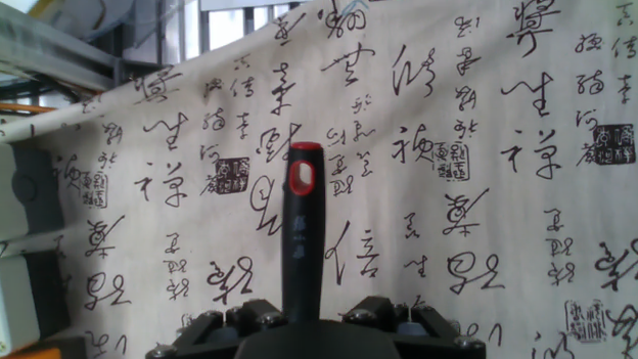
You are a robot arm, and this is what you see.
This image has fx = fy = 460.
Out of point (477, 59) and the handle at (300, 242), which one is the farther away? point (477, 59)
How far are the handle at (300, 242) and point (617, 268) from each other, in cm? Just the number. 25.5
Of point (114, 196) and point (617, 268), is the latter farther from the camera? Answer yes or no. No.
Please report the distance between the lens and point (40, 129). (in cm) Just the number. 37.5
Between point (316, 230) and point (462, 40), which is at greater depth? point (462, 40)
